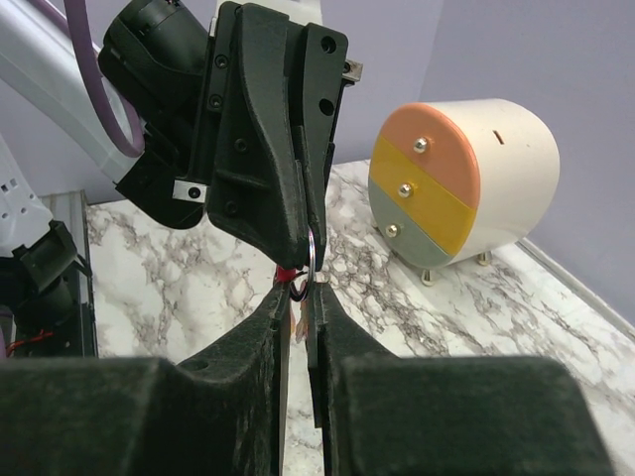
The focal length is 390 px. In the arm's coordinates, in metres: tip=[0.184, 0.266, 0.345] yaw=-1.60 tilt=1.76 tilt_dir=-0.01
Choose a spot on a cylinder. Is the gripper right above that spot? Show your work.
Cylinder: pixel (463, 176)
Where the gripper would land: (301, 287)
Error right in the picture ≈ 0.208 m
Error up in the picture ≈ 0.321 m
Picture right, in the arm's axes = (cos(yaw), sin(yaw)) = (cos(-1.60), sin(-1.60)) = (-0.029, -1.000)
Picture up, in the arm's axes = (-sin(yaw), cos(yaw)) = (1.000, -0.029)
Move = error right × picture right + error up × picture up = 0.208 × (-0.029, -1.000) + 0.321 × (1.000, -0.029) = (0.315, -0.217) m
Target = tip + move = (0.184, 0.266) + (0.315, -0.217) = (0.499, 0.049) m
Distance to move = √(0.315² + (-0.217)²) = 0.383 m
Lined up (within 0.02 m)? 0.383 ≥ 0.02, so no
